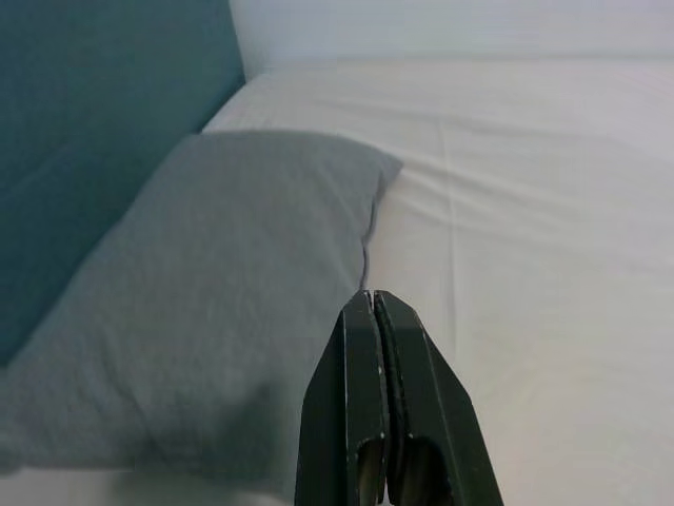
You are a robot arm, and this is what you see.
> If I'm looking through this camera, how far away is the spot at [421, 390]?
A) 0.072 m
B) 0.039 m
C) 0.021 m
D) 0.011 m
A) 0.072 m
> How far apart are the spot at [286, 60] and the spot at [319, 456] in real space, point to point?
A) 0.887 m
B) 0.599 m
A) 0.887 m
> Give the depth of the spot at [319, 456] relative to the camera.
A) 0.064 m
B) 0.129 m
A) 0.064 m
